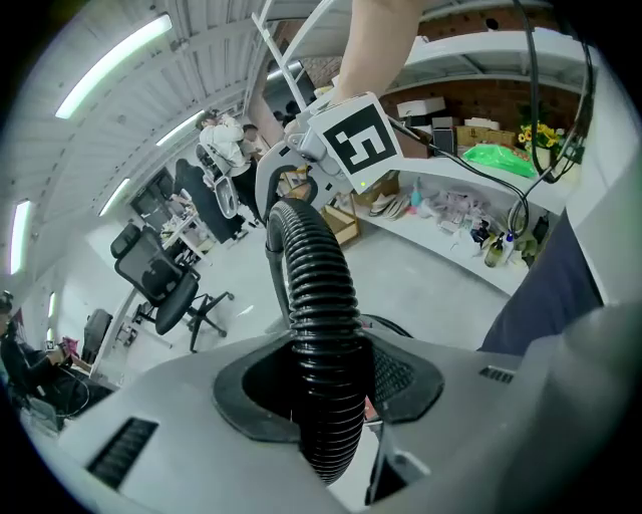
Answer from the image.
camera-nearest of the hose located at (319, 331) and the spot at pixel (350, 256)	The hose located at (319, 331).
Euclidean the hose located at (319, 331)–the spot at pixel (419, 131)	76.4 cm.
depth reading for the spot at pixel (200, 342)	105.0 cm.
